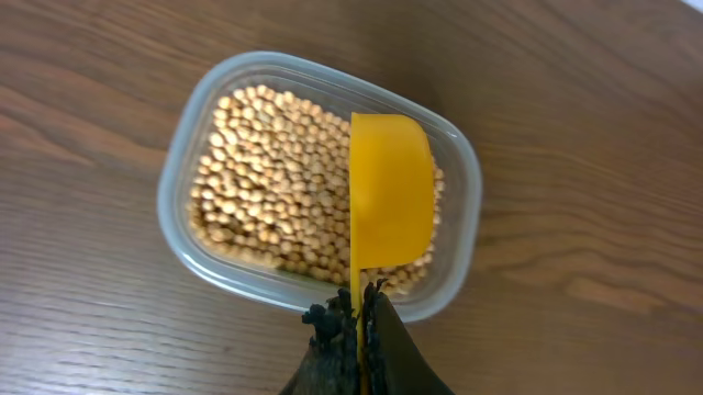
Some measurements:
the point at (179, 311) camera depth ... 21.8 cm.
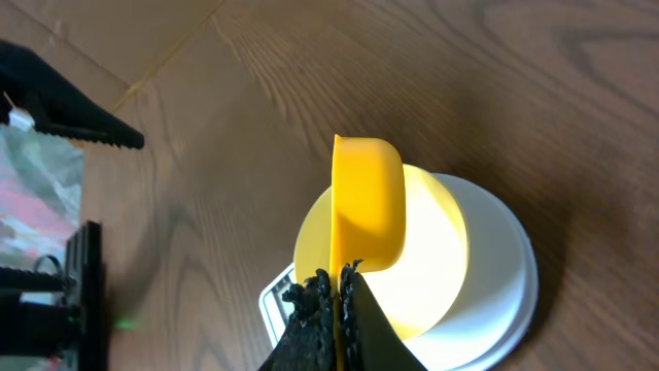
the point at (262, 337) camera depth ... 32.1 cm.
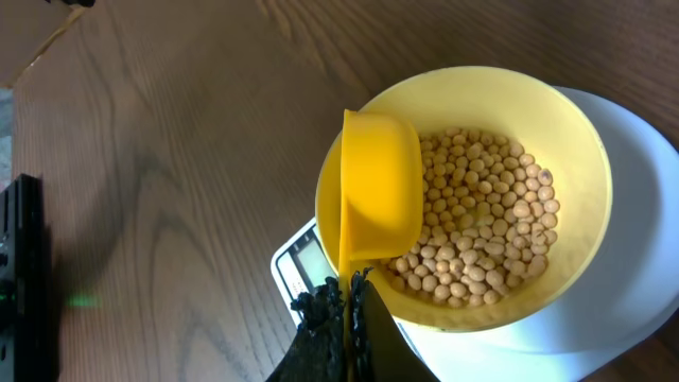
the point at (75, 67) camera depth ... 57.8 cm.
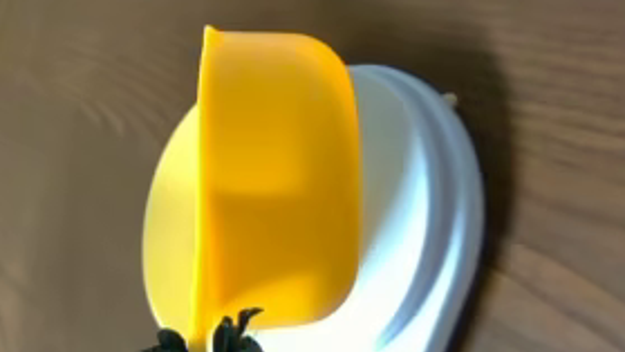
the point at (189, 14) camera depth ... 55.8 cm.
